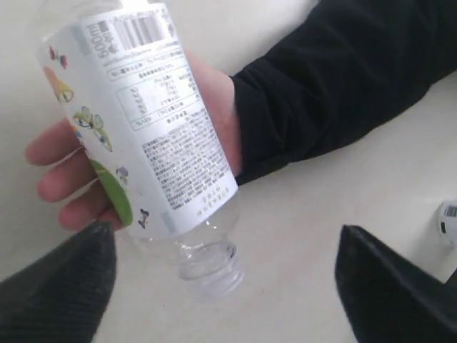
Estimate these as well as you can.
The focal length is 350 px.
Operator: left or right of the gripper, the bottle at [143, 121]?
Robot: Left.
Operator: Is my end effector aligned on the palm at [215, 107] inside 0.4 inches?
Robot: No.
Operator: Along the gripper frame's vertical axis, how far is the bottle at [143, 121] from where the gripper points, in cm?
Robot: 3.3 centimeters up.
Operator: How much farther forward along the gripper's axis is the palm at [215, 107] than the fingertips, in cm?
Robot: Around 11.3 centimeters.
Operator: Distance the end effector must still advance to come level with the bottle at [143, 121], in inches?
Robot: Around 1.7 inches.
